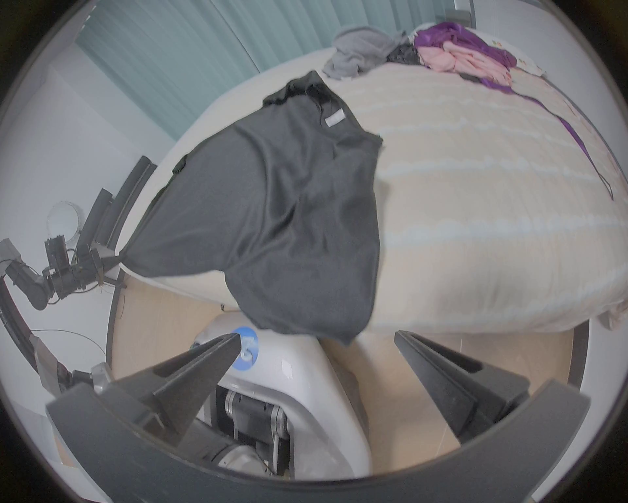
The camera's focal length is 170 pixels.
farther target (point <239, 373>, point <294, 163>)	point <239, 373>
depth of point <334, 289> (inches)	5.6
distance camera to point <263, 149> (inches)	10.0
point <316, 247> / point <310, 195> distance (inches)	2.3
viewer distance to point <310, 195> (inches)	6.9
